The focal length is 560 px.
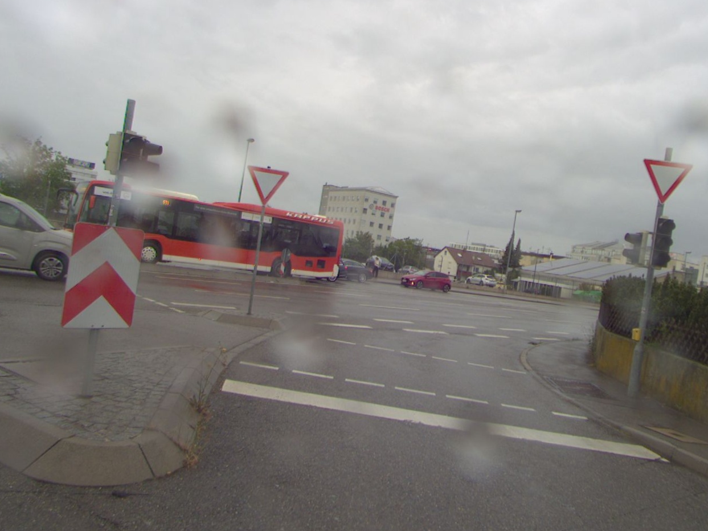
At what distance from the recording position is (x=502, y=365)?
37.9 feet

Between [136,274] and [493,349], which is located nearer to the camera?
[136,274]

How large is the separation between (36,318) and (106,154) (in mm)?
2529

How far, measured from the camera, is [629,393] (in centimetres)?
995

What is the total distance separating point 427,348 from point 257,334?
3970 millimetres

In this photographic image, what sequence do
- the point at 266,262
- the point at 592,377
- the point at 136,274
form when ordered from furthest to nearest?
the point at 266,262 > the point at 592,377 > the point at 136,274

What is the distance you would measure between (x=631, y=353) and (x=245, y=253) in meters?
18.4

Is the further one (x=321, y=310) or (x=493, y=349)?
(x=321, y=310)

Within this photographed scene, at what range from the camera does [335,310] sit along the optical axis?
17338mm

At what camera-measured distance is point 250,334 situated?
1022cm

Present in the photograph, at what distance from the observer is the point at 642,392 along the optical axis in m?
10.00

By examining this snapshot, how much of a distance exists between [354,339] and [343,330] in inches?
49.9

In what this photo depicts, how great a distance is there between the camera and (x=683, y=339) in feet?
31.1

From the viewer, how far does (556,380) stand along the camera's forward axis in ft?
34.7

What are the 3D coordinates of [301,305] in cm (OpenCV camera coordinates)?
(-161, 117, 1779)

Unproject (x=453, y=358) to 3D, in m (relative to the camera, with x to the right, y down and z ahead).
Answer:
(2.03, 1.82, 11.37)

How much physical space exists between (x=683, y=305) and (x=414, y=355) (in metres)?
5.00

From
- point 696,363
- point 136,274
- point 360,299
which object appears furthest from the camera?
point 360,299

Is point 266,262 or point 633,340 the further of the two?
point 266,262

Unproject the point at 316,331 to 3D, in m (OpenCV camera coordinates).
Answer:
(-0.75, 1.31, 11.87)

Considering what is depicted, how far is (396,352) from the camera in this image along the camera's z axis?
1080cm

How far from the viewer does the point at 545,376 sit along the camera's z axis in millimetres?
10898

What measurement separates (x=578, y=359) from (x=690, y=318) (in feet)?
16.3
